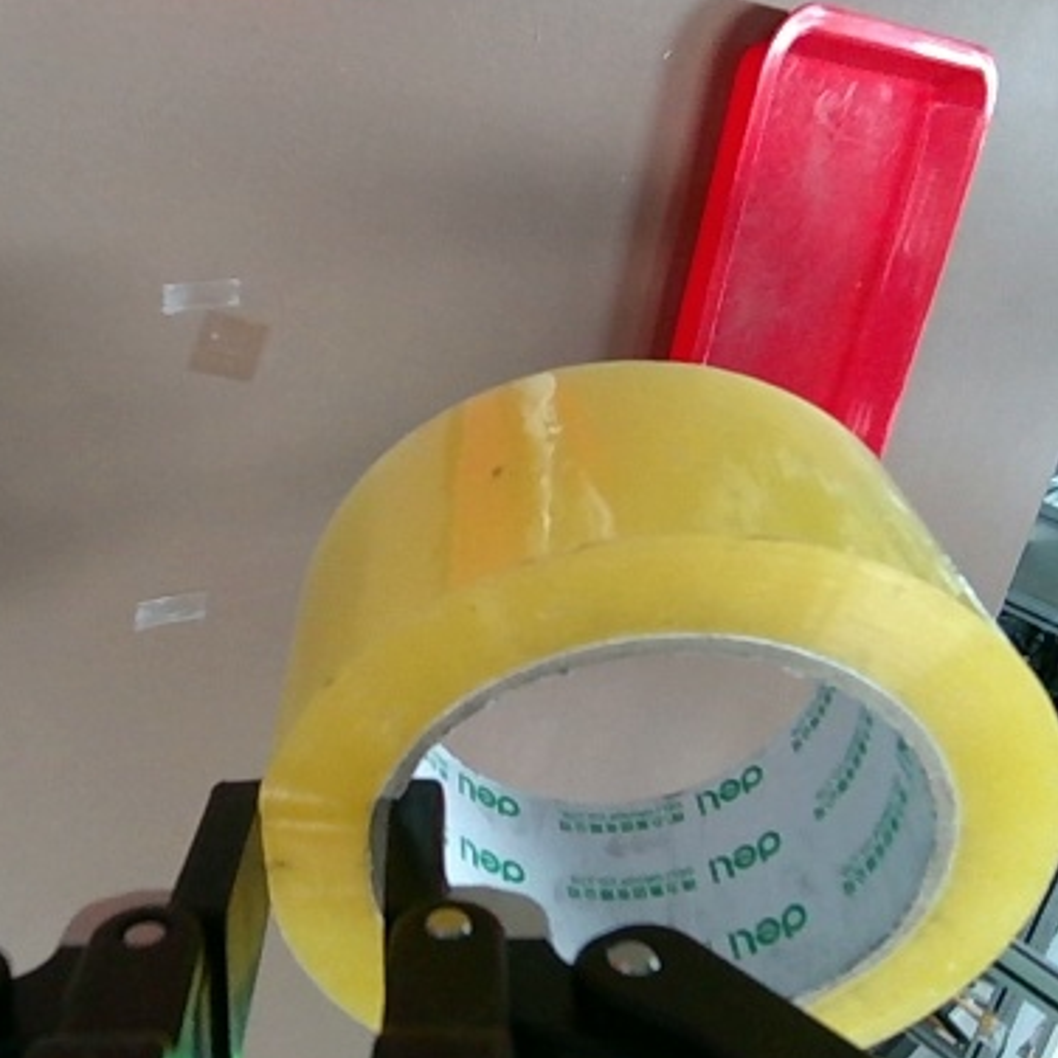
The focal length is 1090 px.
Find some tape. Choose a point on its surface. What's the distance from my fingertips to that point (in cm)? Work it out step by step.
Where the fingertips would meet: pixel (325, 843), depth ≈ 16.4 cm
Tape: pixel (631, 603), depth ≈ 12.9 cm
Ahead = object depth − fingertip depth = 12.9 − 16.4 = -3.5 cm
Right of the fingertips ≈ 3.8 cm
Down from the fingertips ≈ -4.2 cm
Distance = √(ahead² + right² + down²) = √((-3.5)² + 3.8² + (-4.2)²) = 6.7 cm
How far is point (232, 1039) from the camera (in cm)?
13.0
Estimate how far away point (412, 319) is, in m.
0.476
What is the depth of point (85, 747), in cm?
44.5
